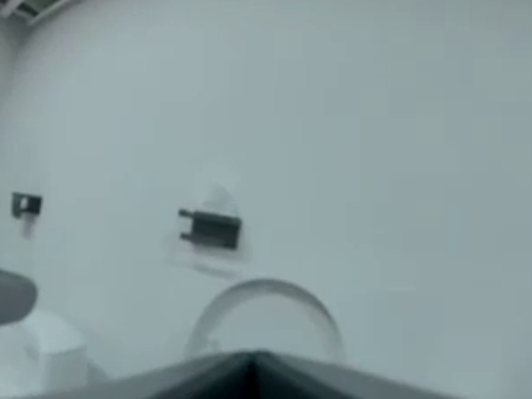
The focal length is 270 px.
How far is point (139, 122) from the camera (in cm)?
100.6
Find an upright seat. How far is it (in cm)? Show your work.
Pixel: (271, 314)
Opposite edges: (199, 316), (334, 321)
Size in pixels = sqrt((334 - 199)^2 + (321 - 316)^2) = 135 px
Real size ≈ 29.7 cm
Depth = focal length * real size / size in pixels = 270 * 29.7 / 135 = 59.4 cm
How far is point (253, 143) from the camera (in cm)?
82.3
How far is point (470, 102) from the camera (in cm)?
61.1
